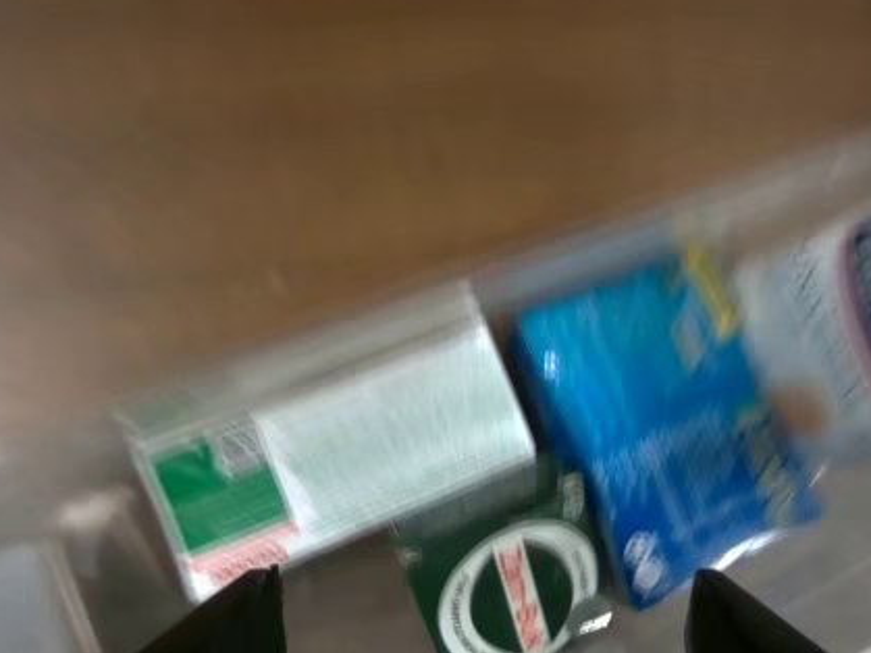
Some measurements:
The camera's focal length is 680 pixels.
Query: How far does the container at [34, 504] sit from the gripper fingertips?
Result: 191mm
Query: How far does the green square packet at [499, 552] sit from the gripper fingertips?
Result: 104mm
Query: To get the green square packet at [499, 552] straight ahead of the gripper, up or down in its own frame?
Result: down
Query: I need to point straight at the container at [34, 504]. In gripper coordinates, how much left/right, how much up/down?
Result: left 147mm, down 65mm
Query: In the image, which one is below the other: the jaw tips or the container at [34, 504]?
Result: the jaw tips
